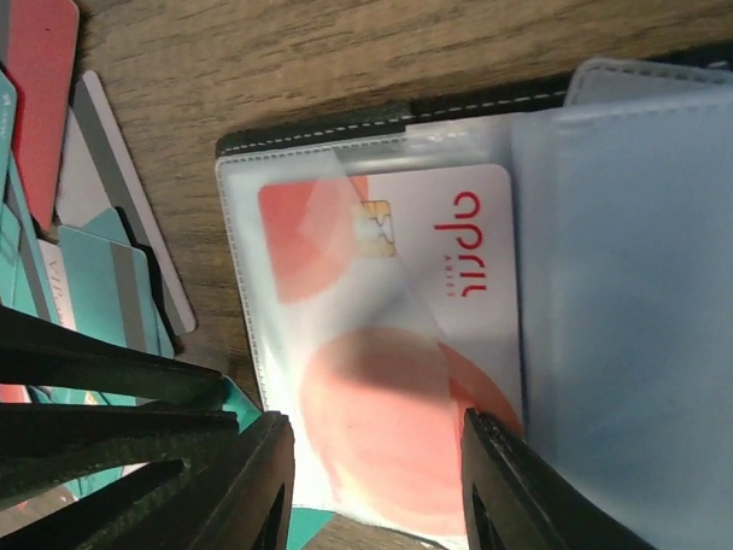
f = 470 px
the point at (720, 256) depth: 67 mm
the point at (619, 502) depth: 86 mm
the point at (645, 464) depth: 81 mm
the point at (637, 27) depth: 70 mm
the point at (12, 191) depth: 186 mm
